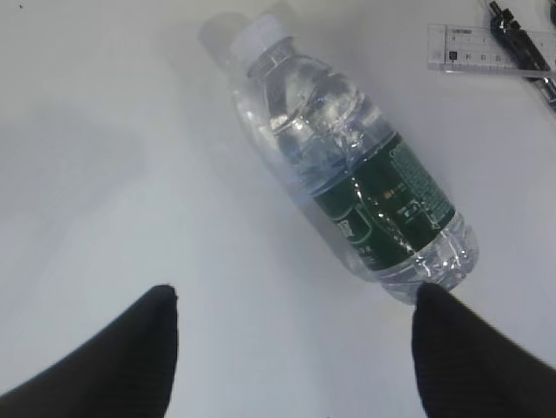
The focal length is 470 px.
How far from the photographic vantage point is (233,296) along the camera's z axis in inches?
11.50

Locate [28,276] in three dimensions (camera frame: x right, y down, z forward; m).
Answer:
(-0.143, 0.039, 0.279)

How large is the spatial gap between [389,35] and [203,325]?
0.214 m

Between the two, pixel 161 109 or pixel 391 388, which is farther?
pixel 391 388

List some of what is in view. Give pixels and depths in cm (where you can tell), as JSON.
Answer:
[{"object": "water bottle", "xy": [350, 161]}, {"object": "ruler", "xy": [470, 49], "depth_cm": 29.9}]

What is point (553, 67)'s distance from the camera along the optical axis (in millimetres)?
303

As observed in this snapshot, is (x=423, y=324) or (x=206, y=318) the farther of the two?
(x=206, y=318)

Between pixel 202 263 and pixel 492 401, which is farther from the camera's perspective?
pixel 202 263

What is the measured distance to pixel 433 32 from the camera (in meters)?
0.299

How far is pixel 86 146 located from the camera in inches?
11.02

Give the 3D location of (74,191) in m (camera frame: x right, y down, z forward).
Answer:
(-0.118, -0.010, 0.280)

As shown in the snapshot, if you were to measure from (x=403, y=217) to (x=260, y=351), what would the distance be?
0.405ft

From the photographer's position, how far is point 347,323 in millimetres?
301

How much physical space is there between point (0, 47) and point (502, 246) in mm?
329

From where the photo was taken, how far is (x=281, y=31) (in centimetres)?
24.8

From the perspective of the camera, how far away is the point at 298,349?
29.8cm

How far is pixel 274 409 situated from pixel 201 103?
7.55 inches

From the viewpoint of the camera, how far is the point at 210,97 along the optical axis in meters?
0.287
